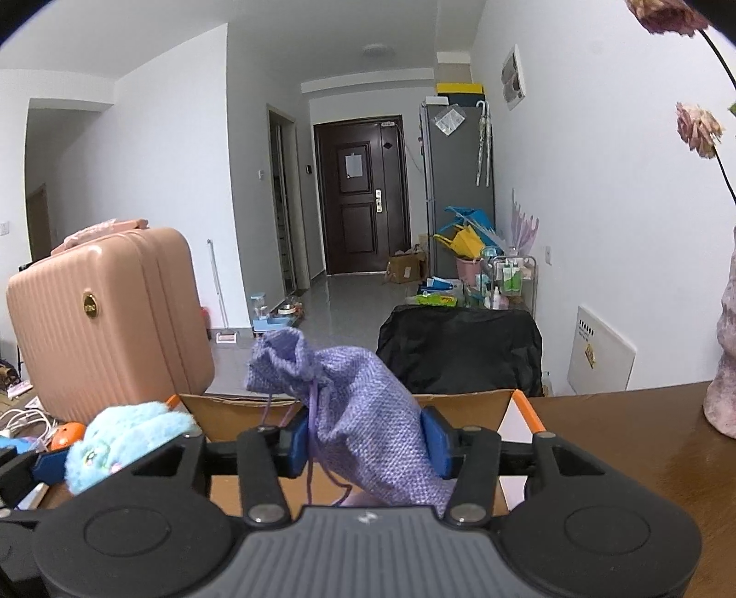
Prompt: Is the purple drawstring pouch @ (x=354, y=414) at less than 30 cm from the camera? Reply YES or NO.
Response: YES

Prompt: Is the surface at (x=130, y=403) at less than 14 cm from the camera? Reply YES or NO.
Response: NO

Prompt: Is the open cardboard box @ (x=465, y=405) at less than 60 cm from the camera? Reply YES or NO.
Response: YES

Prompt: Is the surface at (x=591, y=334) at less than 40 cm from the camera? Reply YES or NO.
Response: NO

